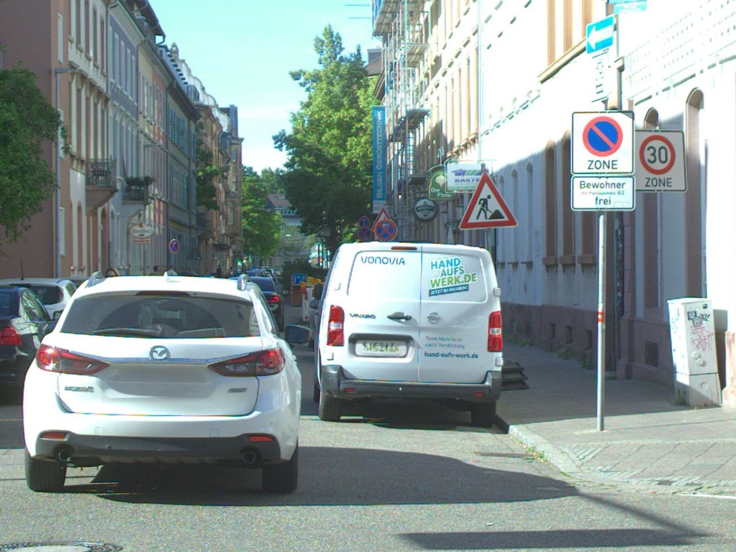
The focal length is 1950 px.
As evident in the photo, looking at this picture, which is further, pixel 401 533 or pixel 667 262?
pixel 667 262

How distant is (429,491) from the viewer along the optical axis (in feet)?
44.8

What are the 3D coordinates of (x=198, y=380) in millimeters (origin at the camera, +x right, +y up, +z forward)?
(-1043, -636, 12055)

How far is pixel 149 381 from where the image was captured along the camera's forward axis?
39.7 feet

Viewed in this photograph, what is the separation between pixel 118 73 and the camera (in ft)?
230

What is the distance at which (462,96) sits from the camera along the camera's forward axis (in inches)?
2350

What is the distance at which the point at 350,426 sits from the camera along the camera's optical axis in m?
19.6

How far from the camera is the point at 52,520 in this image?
11.6 metres

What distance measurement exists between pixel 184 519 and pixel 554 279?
26.0 m

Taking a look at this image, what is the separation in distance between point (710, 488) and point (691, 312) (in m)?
9.88

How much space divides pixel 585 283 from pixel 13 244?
1915 centimetres

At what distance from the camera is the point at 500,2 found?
153ft

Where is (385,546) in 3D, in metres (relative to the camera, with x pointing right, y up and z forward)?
(0.09, -1.42, 10.35)

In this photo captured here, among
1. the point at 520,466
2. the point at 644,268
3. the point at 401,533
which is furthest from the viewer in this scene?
the point at 644,268

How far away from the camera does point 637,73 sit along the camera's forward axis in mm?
27160

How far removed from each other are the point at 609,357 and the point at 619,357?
52cm

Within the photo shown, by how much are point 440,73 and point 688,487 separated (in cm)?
5654

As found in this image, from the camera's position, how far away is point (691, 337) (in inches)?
924

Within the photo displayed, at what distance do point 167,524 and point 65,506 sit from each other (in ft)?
3.36

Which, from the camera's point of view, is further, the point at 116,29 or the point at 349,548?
the point at 116,29

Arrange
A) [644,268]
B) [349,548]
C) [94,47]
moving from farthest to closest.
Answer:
[94,47] > [644,268] > [349,548]

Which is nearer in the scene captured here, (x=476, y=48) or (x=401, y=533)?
(x=401, y=533)

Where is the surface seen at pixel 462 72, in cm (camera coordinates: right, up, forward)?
(284, 609, 5873)
